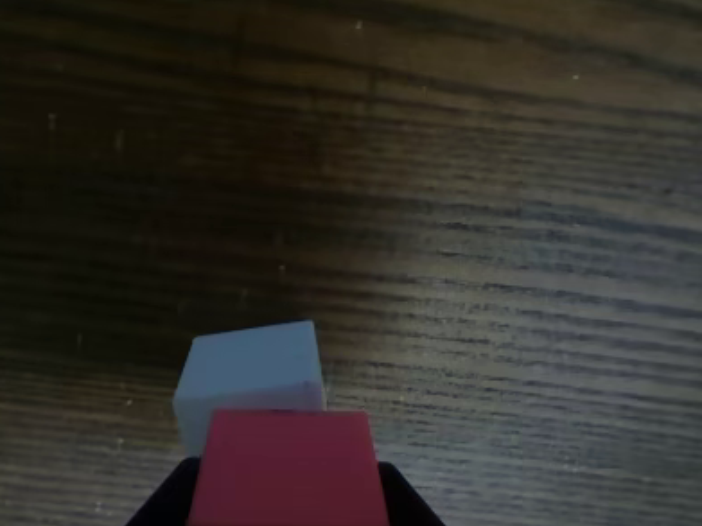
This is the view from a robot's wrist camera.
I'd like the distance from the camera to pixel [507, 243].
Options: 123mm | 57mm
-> 123mm
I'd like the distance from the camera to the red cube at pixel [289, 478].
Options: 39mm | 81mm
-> 81mm
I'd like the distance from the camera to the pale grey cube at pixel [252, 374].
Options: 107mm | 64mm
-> 107mm
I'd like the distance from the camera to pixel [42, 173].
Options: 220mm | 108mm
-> 108mm
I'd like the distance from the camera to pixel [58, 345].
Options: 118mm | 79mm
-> 118mm
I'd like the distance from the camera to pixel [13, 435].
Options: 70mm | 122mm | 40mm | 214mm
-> 122mm
